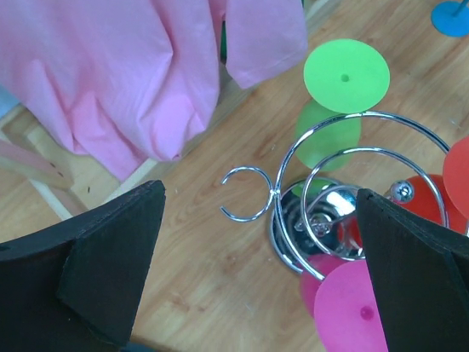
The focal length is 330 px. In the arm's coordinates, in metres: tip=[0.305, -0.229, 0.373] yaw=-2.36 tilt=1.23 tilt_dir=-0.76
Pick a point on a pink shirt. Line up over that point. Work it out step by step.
Pink shirt: at (101, 31)
Spot straight below the gripper: (275, 248)
Offset right in the picture ≈ -0.207 m
Offset up in the picture ≈ 0.233 m
Picture right, in the arm's axes = (cos(yaw), sin(yaw)) = (cos(-2.36), sin(-2.36)) = (-0.710, -0.704)
Picture up, in the arm's axes = (-sin(yaw), cos(yaw)) = (0.704, -0.710)
Move = offset right · picture right + offset up · picture up = -0.207 · (-0.710, -0.704) + 0.233 · (0.704, -0.710) = (0.311, -0.020) m
Goal = tip + move = (0.305, -0.229) + (0.311, -0.020) = (0.616, -0.249) m
Distance to move = √(0.311² + (-0.020)²) = 0.312 m
Lined up already (within 0.02 m)? 0.312 ≥ 0.02, so no
